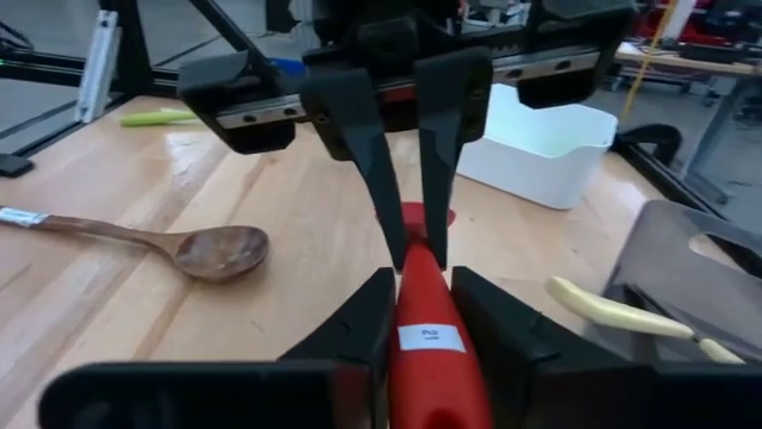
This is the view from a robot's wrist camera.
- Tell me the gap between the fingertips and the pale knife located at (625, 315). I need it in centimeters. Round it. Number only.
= 16
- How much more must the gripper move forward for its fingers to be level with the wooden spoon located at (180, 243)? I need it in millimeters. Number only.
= 172
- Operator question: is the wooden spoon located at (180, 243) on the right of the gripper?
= nope
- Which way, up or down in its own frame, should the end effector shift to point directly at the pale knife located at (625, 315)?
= down
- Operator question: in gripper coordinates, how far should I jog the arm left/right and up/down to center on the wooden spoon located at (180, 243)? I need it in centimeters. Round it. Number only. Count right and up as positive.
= -17, -7
